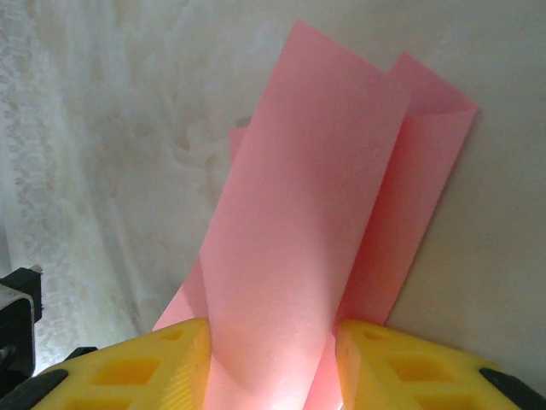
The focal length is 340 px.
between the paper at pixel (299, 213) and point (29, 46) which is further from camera point (29, 46)
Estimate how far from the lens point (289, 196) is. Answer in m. 0.093 m
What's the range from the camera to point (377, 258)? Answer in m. 0.084 m
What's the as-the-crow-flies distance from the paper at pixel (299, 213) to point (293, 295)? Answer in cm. 2.2 cm
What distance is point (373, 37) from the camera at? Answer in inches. 3.1 in
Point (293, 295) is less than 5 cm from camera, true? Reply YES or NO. NO
